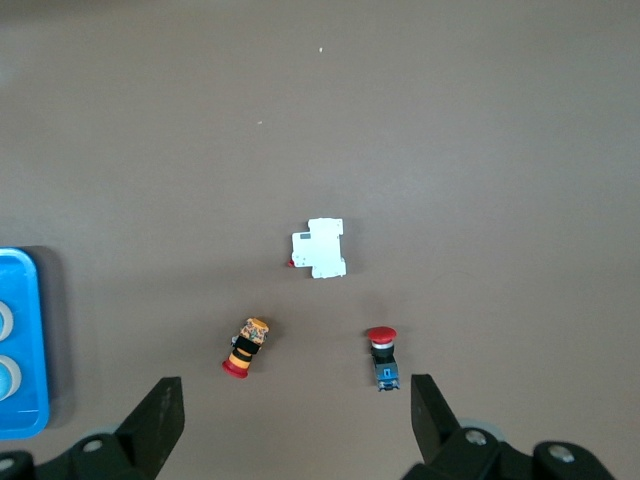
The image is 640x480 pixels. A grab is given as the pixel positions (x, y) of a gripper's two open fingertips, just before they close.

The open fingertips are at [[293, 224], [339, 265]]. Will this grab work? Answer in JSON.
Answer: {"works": false, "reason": "finger_hits_object"}

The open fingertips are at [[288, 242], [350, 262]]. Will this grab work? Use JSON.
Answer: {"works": true}

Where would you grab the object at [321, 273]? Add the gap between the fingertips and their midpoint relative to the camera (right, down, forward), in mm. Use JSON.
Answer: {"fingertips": [[285, 247], [347, 241]], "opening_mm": 84, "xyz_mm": [-7, 4, 526]}

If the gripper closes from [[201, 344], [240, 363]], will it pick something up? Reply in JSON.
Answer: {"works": false, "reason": "finger_hits_object"}

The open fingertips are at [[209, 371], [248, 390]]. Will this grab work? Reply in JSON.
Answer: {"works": false, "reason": "misses"}

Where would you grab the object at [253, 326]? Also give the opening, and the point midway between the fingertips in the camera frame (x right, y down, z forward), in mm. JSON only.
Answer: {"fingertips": [[227, 334], [266, 353]], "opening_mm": 60, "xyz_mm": [-104, 142, 537]}

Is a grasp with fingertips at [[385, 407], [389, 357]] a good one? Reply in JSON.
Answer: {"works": false, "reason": "finger_hits_object"}

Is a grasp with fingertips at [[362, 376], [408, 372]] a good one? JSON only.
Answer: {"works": true}

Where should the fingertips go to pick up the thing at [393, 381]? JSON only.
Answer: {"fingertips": [[365, 358], [400, 353]]}

